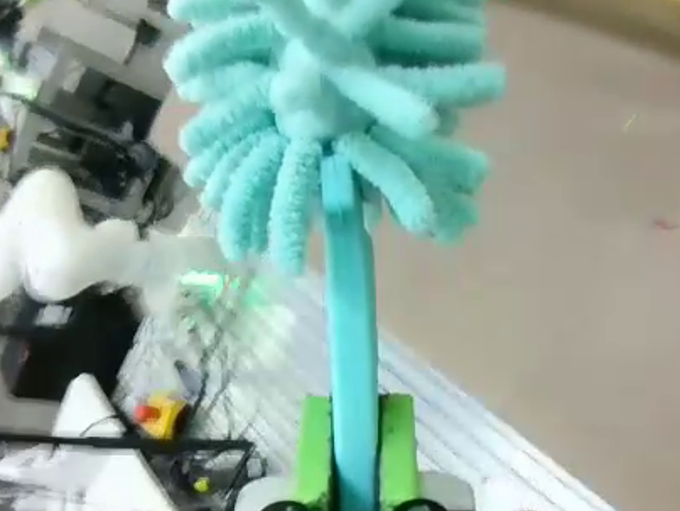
estimated 3D distance, the spot at (x=228, y=351) to the teal duster @ (x=340, y=43) ... 107 cm.
Euclidean distance the spot at (x=572, y=334) to the spot at (x=456, y=341) ... 14 cm.
closest between the spot at (x=228, y=351) and the teal duster @ (x=340, y=43) ... The teal duster @ (x=340, y=43).
distance camera to the spot at (x=194, y=420) ... 115 cm.
distance camera to the spot at (x=456, y=341) ... 69 cm.
the spot at (x=110, y=75) z distance from camera ... 237 cm.
